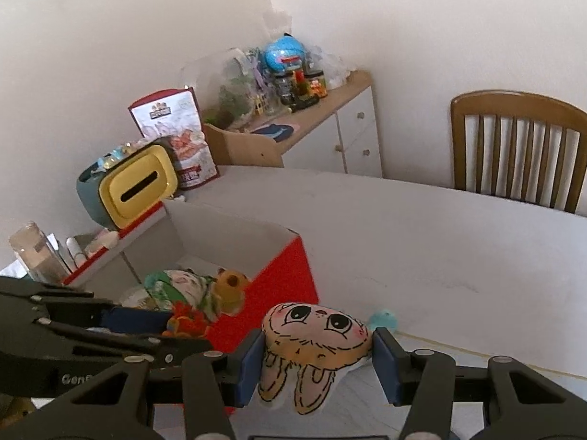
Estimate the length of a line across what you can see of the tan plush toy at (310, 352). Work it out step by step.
Actual size ≈ 3.3 cm
Edge pixels: (294, 395), (327, 308)
Size in the image = √((327 - 294)² + (395 - 308)²) = 93 px
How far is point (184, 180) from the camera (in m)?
0.767
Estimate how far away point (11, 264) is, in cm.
52.2
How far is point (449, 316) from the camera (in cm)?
39.5
